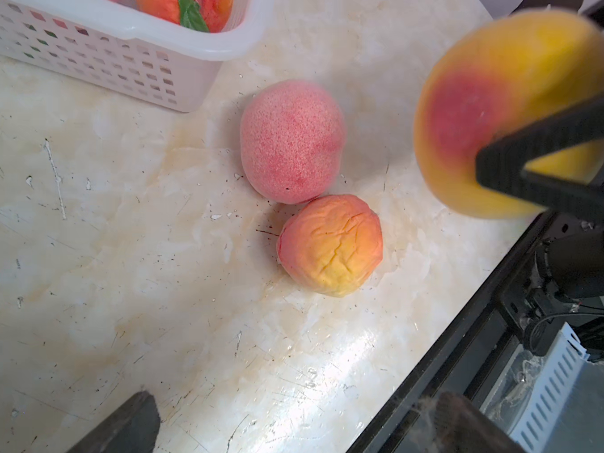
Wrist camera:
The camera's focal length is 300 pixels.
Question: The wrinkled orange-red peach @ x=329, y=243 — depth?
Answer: Approximately 19 cm.

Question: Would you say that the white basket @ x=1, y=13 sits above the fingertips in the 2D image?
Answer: Yes.

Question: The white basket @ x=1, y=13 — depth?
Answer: Approximately 16 cm.

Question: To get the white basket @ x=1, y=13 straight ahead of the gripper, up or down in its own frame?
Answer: Up.

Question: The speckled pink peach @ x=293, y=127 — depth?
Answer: Approximately 19 cm.

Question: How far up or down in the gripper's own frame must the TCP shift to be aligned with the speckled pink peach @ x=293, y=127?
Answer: Up by 6 cm.

